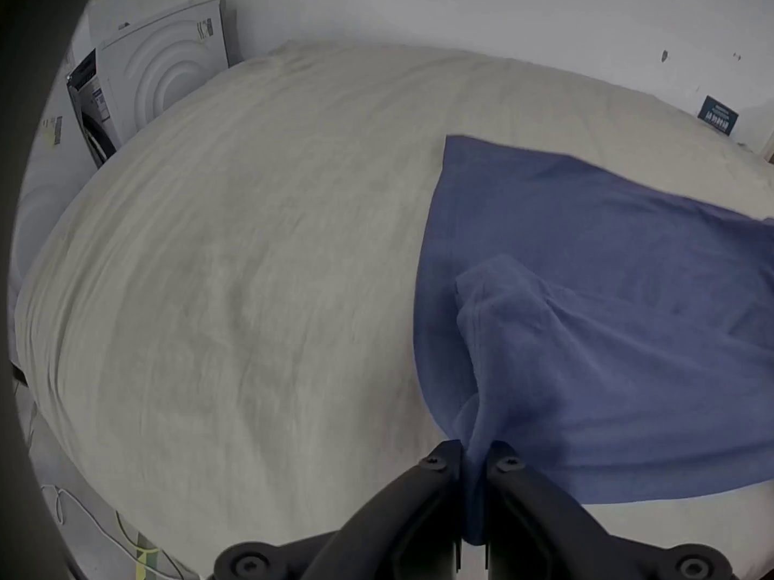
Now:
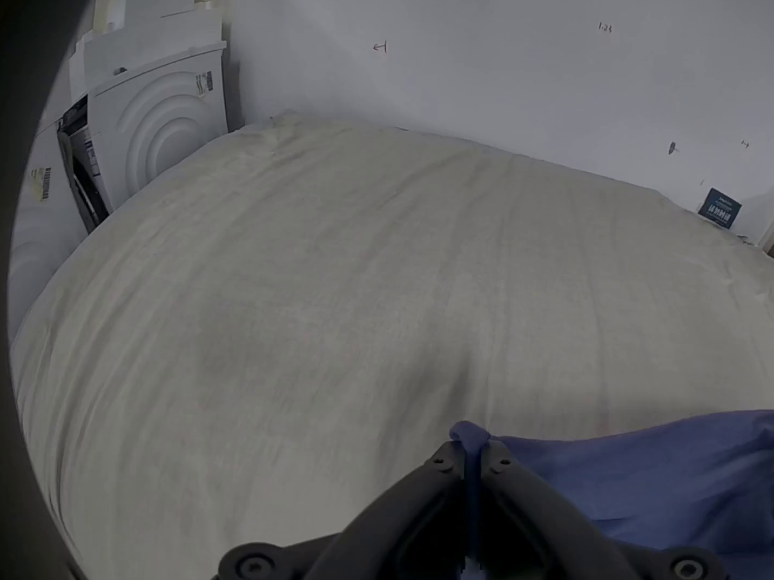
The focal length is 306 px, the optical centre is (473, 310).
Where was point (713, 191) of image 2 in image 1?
[709, 99]
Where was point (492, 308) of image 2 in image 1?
[499, 129]
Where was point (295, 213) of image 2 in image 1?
[313, 91]
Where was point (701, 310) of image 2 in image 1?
[697, 169]
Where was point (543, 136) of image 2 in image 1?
[538, 45]
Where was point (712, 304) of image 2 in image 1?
[708, 169]
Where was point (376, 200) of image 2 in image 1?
[386, 79]
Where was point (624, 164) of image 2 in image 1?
[619, 70]
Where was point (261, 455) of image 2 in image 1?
[283, 224]
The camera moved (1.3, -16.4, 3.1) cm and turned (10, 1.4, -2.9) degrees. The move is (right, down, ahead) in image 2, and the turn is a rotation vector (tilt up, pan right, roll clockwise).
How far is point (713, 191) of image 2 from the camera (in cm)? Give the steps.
Match in image 1: (709, 99)
Lens distortion: too large to triangulate
Depth ≈ 84.0 cm
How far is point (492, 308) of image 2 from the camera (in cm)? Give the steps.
Match in image 1: (499, 129)
Lens distortion: too large to triangulate
Depth ≈ 35.4 cm
